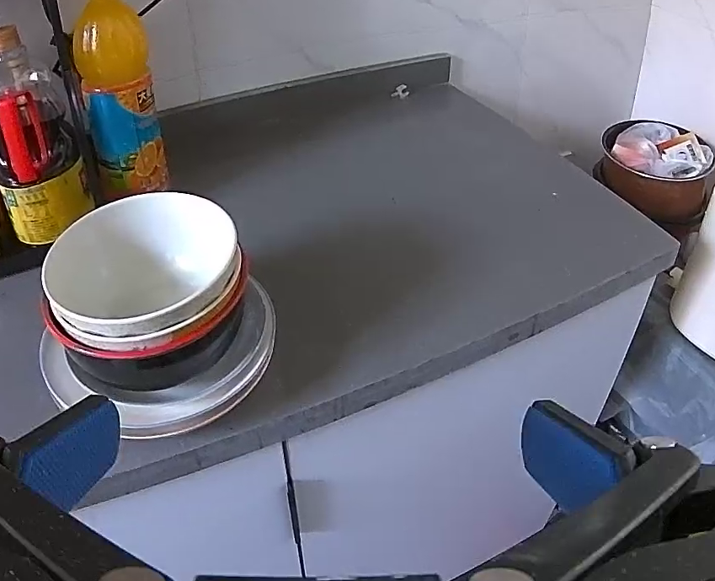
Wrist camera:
sensor-to-point column 148, row 375 distance: 44.7 cm.
camera-nearest of point column 553, row 169 and point column 568, row 16: Point column 553, row 169.
estimated depth of point column 86, row 62: 59.3 cm.
